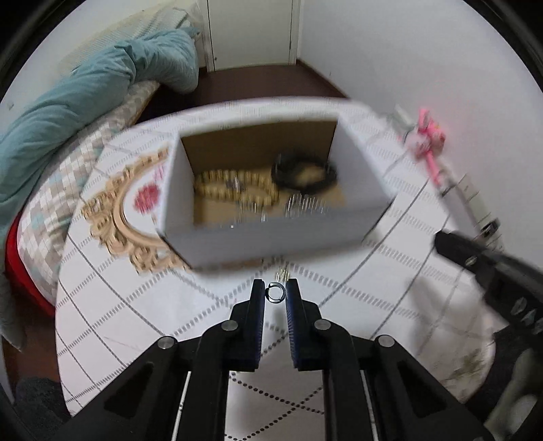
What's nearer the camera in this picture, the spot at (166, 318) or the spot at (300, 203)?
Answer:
the spot at (166, 318)
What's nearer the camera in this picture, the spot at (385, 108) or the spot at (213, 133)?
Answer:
the spot at (213, 133)
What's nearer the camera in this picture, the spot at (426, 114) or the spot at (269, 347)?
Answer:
the spot at (269, 347)
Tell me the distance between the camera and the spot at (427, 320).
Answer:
15.9 cm
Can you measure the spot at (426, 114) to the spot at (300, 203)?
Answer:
79.2 cm
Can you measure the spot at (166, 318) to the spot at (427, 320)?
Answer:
25.9 cm
